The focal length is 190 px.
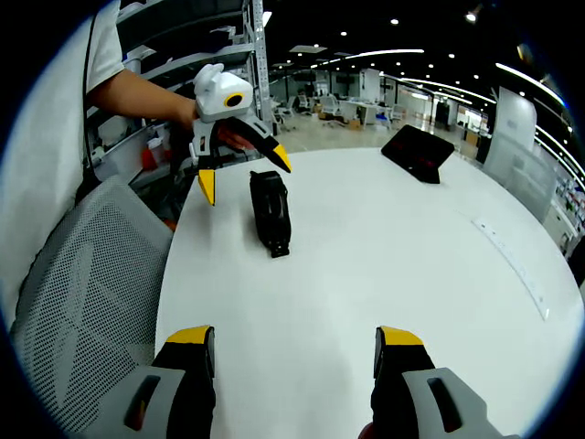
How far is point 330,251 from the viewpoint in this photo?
0.26 m

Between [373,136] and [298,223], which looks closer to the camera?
[298,223]

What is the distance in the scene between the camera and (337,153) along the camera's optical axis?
541mm

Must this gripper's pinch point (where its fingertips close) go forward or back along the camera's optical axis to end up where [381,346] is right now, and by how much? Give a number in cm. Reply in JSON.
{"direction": "back", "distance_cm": 4.7}

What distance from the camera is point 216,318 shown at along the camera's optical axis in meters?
0.19

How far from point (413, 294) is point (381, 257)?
0.07 m

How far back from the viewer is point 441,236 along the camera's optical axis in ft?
0.85

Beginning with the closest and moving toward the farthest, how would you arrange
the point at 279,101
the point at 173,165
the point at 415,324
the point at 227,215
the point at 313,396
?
the point at 313,396, the point at 415,324, the point at 227,215, the point at 173,165, the point at 279,101

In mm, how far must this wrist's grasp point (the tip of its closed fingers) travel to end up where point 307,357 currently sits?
66

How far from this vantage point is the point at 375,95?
4.16 metres

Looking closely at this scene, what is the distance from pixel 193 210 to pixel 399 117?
5.51 metres

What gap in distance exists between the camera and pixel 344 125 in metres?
3.80

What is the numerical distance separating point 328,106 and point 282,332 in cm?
513.4

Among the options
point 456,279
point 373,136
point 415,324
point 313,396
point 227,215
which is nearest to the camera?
point 313,396

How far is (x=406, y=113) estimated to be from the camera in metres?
3.97

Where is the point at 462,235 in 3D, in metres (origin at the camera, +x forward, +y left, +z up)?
(0.257, -0.306, -0.006)

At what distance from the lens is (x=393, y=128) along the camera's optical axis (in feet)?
12.04

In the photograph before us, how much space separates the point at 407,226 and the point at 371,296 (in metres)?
0.15

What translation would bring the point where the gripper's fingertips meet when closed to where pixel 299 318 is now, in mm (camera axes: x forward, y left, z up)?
(64, 0, -29)

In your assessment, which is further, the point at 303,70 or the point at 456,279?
the point at 303,70

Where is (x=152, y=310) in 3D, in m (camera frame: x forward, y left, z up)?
(0.216, 0.215, -0.118)

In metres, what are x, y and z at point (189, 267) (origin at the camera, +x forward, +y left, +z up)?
(0.248, 0.153, -0.051)

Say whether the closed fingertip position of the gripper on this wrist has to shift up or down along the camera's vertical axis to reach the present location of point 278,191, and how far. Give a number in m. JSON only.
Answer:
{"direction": "up", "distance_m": 0.114}

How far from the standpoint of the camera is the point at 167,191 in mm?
1214

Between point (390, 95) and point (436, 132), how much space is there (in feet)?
5.53

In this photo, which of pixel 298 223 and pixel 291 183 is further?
pixel 291 183

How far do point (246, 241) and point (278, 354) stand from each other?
6.69 inches
